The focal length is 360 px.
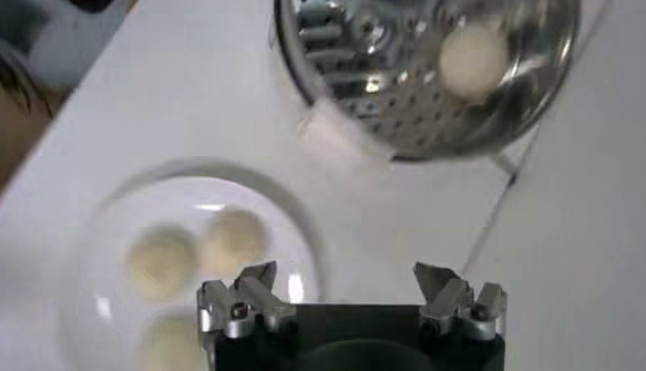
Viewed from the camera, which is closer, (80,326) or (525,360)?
(80,326)

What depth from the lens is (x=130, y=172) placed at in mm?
449

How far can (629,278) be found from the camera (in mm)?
599

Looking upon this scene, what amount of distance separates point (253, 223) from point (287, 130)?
0.432ft

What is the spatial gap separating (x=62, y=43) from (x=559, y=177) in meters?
1.11

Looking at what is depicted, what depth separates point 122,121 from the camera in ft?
1.46

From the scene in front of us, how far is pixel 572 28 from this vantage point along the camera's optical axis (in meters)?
0.34

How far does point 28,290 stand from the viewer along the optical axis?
16.78 inches

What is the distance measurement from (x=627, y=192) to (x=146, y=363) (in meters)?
0.78

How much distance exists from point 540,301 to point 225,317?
0.58 meters

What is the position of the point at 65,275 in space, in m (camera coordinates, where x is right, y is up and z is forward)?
(-0.306, -0.107, 0.434)

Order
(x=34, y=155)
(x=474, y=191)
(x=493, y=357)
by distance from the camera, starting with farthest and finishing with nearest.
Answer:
1. (x=474, y=191)
2. (x=34, y=155)
3. (x=493, y=357)

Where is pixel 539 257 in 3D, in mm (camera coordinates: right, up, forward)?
(342, -114, 564)

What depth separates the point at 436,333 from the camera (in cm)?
14.6

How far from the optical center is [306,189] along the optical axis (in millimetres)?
497

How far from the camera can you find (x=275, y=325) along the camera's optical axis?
0.14 meters

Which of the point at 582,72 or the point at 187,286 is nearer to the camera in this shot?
the point at 187,286

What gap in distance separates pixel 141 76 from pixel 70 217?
189mm

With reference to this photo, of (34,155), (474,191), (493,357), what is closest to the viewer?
(493,357)

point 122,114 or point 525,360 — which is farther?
point 525,360

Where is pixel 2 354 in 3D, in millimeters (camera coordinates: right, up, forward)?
(-367, -194, 421)

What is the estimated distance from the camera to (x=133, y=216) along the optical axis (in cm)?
44.5

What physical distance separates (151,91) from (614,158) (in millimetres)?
719
